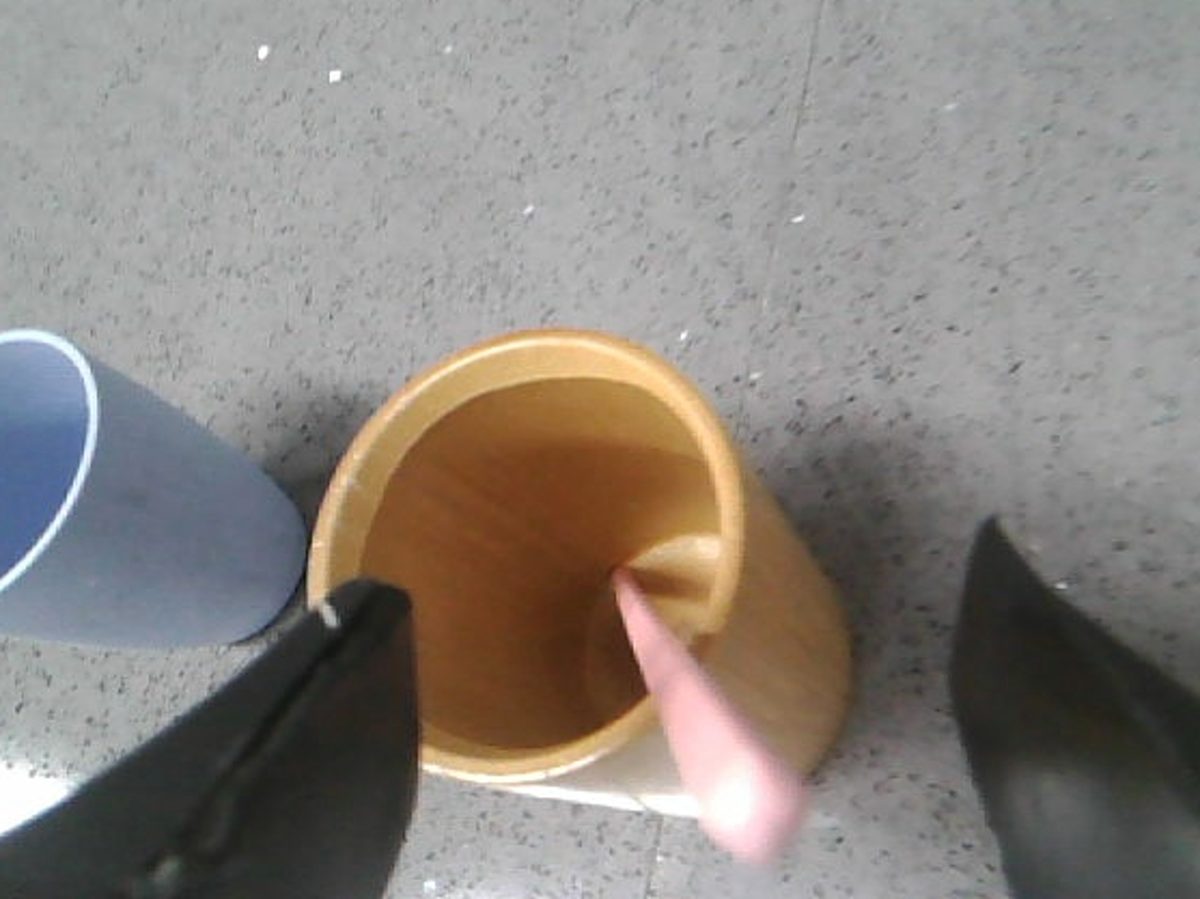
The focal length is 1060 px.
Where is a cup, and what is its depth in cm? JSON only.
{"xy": [130, 531], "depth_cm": 27.0}
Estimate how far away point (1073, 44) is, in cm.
34.8
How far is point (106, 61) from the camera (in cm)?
50.9
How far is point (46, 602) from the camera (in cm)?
26.1
